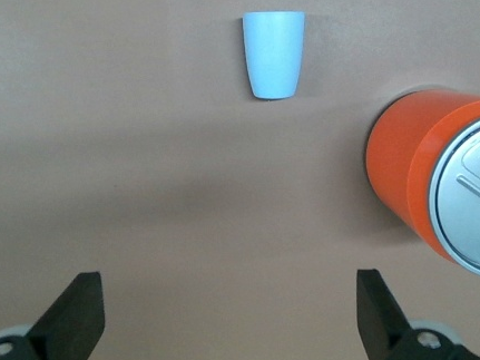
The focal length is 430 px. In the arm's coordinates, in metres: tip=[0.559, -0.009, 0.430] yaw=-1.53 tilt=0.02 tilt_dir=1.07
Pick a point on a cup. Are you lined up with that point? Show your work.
Cup: at (272, 33)
Where the gripper would land: (254, 129)
Offset right in the picture: about 0.025 m
Offset up in the picture: about 0.124 m
Picture right, in the arm's axes = (cos(yaw), sin(yaw)) = (cos(-1.53), sin(-1.53)) = (0.041, -0.999)
Picture up, in the arm's axes = (-sin(yaw), cos(yaw)) = (0.999, 0.041)
Move = offset right * picture right + offset up * picture up = 0.025 * (0.041, -0.999) + 0.124 * (0.999, 0.041) = (0.125, -0.020) m
New position = tip + move = (0.559, -0.009) + (0.125, -0.020) = (0.684, -0.029) m
Distance to move = sqrt(0.125^2 + (-0.020)^2) = 0.127 m
Lined up (within 0.02 m)? 0.127 >= 0.02, so no
